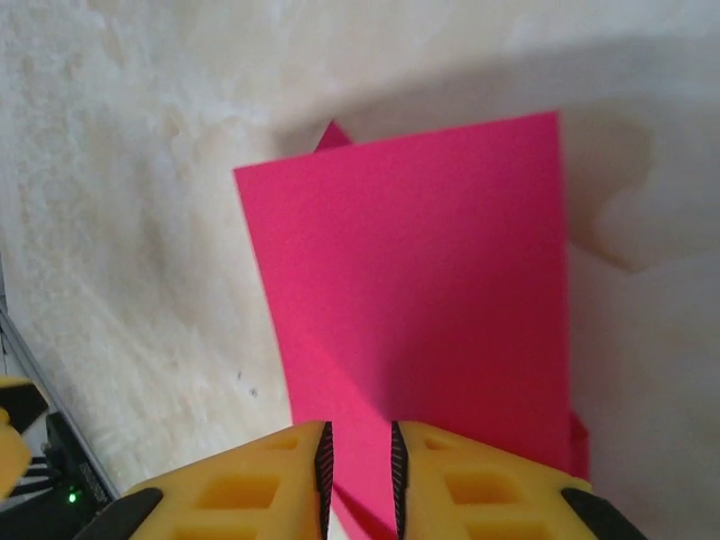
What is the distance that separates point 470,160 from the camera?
0.247ft

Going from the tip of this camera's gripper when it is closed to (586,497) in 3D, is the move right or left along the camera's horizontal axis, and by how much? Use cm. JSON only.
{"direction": "right", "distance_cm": 3.1}

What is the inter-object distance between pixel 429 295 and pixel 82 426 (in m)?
0.38

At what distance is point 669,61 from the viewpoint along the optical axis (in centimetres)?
6.9

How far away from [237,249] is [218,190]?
0.02 meters

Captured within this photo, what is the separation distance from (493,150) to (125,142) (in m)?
0.20

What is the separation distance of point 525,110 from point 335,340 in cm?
6.3

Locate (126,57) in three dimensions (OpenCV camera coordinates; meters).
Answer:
(-0.104, -0.097, 0.195)

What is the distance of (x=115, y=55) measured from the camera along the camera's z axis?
202mm

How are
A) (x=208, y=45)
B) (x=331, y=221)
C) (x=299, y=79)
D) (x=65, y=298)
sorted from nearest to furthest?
(x=331, y=221), (x=299, y=79), (x=208, y=45), (x=65, y=298)

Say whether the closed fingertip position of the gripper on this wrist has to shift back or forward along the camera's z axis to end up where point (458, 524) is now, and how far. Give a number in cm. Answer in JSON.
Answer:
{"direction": "back", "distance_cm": 3.8}

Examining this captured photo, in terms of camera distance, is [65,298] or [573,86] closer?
[573,86]

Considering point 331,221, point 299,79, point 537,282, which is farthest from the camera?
point 299,79

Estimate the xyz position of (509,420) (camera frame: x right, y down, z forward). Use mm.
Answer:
(26, 26, 77)

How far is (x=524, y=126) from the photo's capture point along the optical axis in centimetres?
7.2

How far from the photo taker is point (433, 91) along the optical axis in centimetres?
9.8

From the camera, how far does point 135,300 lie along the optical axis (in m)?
0.23

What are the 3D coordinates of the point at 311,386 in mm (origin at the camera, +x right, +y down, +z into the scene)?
(-13, 29, 116)

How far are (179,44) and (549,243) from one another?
0.519ft

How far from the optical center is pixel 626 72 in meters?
0.07

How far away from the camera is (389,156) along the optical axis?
87 mm

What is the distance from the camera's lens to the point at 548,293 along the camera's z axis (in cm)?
7.2

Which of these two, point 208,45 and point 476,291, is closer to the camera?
point 476,291

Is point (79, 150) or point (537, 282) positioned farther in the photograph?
point (79, 150)

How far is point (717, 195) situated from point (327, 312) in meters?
0.07

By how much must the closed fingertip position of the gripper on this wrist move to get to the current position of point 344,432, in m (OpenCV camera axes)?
(-0.004, 0.004, 0.016)

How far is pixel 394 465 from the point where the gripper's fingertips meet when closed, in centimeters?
0.8
